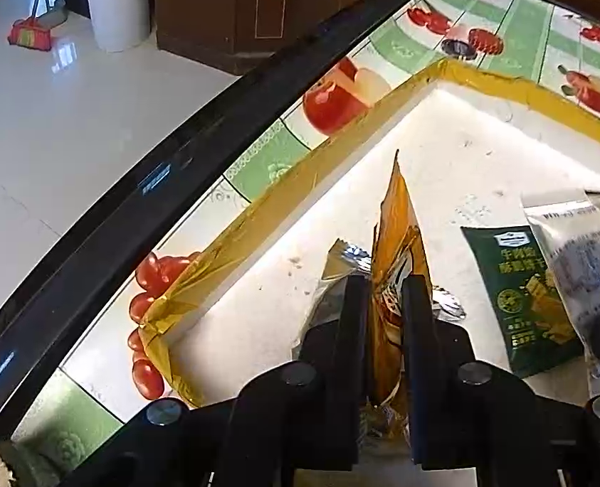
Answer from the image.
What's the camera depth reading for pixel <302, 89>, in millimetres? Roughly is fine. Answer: Approx. 293 mm
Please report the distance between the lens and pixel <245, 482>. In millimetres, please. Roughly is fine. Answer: Approx. 59 mm
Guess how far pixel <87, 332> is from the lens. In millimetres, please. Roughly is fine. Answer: Approx. 189 mm
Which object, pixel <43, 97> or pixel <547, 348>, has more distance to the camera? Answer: Pixel <43, 97>
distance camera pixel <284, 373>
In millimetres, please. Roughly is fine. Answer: Approx. 86 mm
